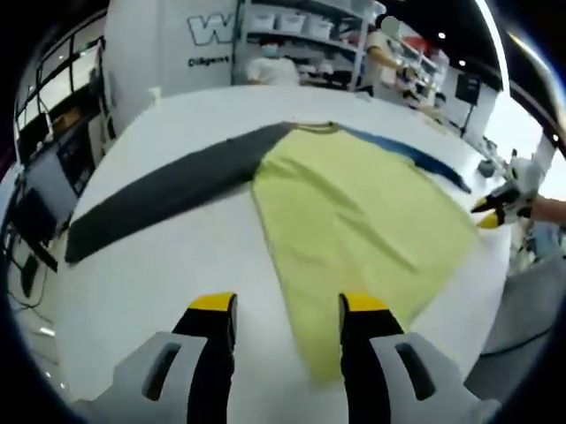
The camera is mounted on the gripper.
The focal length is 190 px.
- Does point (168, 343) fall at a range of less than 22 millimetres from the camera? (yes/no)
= No
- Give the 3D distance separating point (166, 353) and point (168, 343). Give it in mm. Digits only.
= 5
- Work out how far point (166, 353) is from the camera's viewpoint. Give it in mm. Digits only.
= 48
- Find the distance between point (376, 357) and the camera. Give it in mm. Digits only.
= 48
